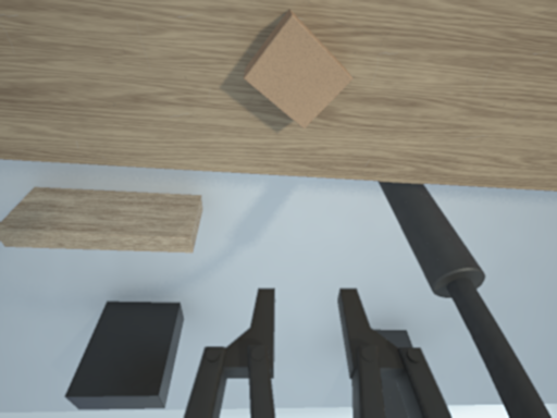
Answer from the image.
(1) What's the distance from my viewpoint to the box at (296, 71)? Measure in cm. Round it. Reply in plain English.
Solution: The photo places the box at (296, 71) at a depth of 26 centimetres.
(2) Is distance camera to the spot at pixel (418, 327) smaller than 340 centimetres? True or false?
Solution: True.
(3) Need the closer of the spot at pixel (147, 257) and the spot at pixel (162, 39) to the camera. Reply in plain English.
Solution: Of the two, the spot at pixel (147, 257) and the spot at pixel (162, 39), the one nearest the camera is the spot at pixel (162, 39).
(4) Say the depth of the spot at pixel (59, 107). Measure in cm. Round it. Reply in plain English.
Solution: The camera sees the spot at pixel (59, 107) at a depth of 31 centimetres.
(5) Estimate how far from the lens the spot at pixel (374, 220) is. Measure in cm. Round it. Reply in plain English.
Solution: The camera's distance to the spot at pixel (374, 220) comes out to 164 centimetres.
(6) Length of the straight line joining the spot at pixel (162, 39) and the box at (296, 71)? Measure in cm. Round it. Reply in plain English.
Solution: The estimated distance from the box at (296, 71) to the spot at pixel (162, 39) is 13 centimetres.
